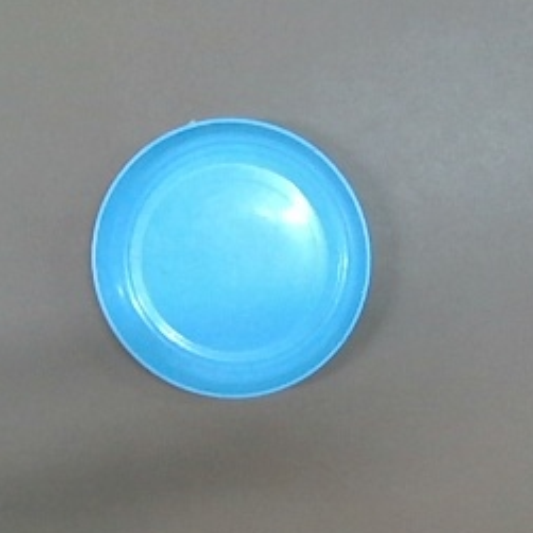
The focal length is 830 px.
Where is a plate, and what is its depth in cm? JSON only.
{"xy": [232, 238], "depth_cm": 59.6}
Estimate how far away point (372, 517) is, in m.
0.627
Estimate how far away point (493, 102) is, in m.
0.590
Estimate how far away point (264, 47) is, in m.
0.585
